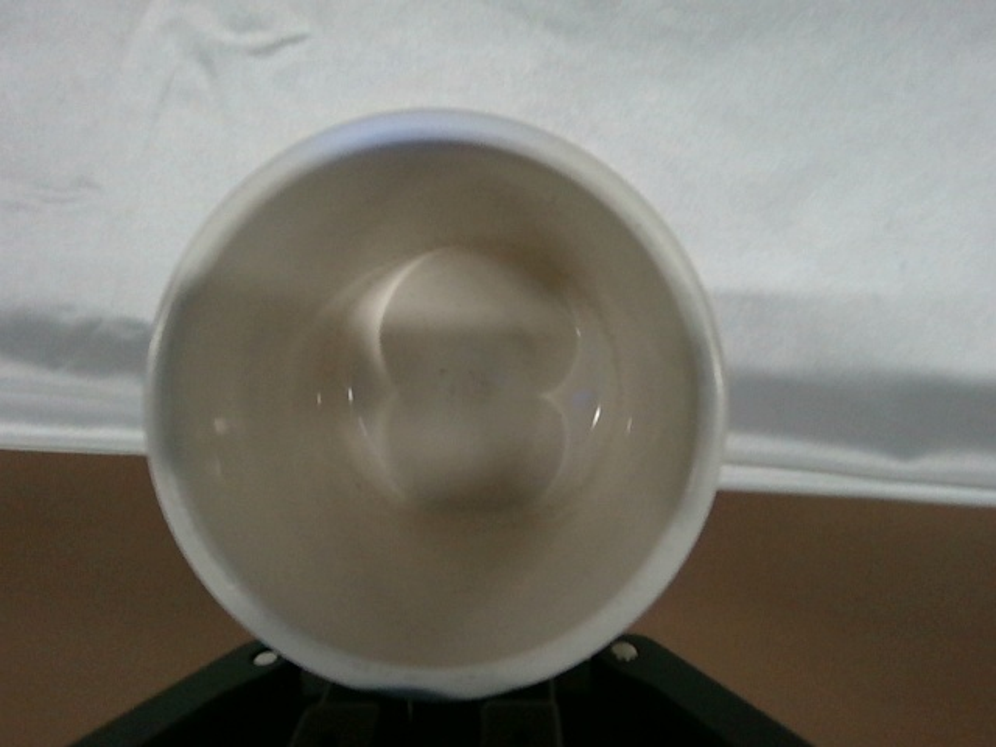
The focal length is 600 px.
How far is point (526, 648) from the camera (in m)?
0.10
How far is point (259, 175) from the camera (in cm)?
9.8
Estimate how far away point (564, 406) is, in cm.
17.3
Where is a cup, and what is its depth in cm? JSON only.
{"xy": [438, 400], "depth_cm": 17.6}
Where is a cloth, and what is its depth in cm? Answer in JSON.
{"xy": [806, 140], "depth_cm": 23.5}
